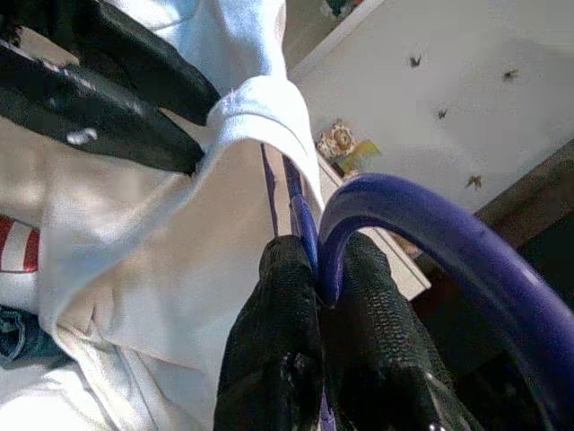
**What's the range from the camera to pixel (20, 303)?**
9 inches.

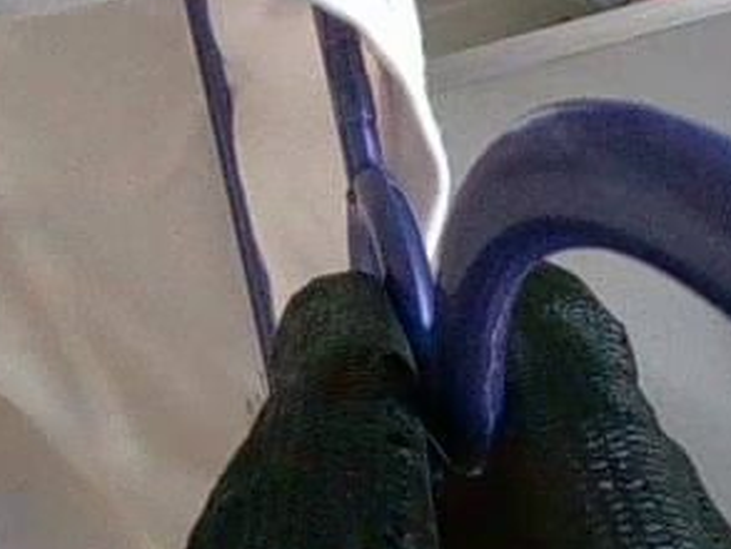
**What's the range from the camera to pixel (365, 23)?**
4 inches.

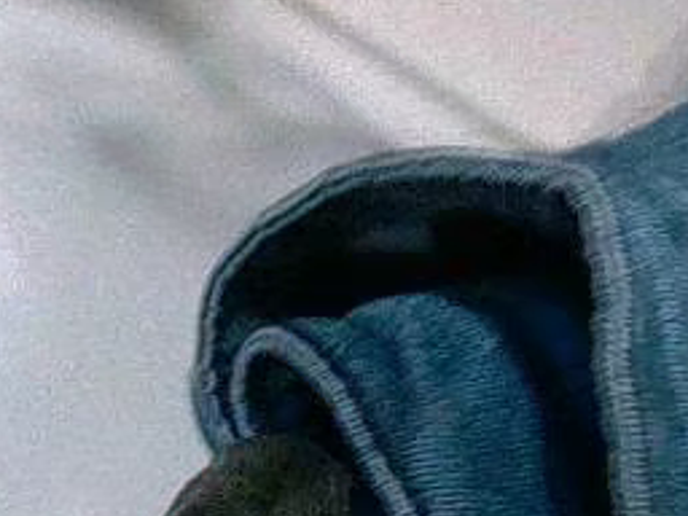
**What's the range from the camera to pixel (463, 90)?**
12 inches.

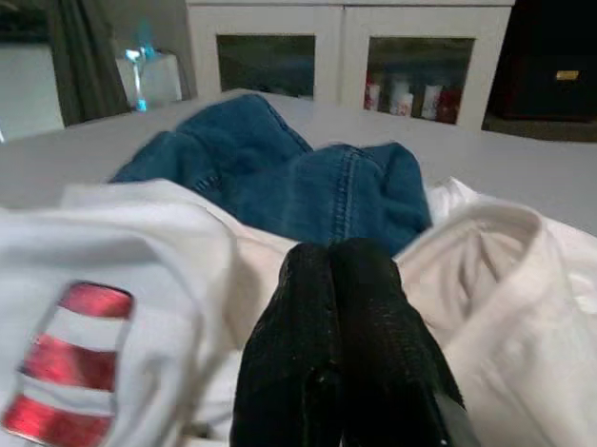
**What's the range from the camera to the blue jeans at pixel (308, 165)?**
10 inches.

